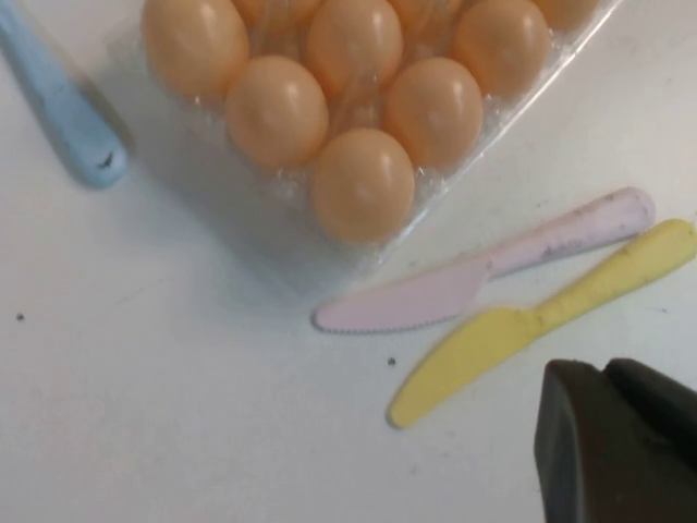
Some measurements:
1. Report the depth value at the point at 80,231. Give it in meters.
0.307 m
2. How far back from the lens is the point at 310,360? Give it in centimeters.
29.9 cm
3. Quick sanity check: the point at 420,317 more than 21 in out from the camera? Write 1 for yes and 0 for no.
0
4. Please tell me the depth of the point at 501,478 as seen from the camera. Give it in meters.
0.290 m
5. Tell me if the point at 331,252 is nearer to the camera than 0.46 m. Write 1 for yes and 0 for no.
1
